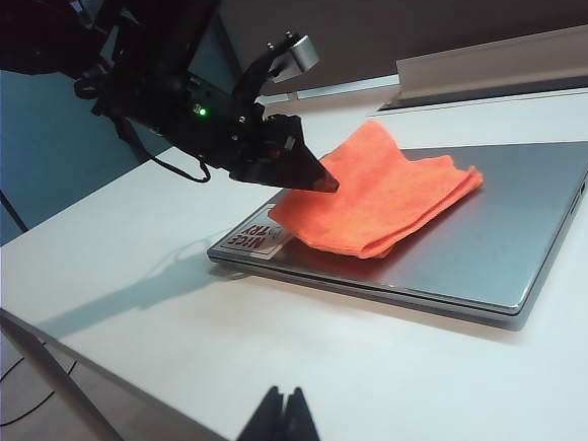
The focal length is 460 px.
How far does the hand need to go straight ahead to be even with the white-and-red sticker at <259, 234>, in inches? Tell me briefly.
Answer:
13.5 inches or so.
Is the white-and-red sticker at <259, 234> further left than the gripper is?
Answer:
yes
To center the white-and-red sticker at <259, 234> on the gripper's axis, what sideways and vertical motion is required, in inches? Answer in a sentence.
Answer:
Shift 2.9 inches left and 6.9 inches down.
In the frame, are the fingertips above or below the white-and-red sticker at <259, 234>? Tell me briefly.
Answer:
The fingertips appear below the white-and-red sticker at <259, 234> in the frame.
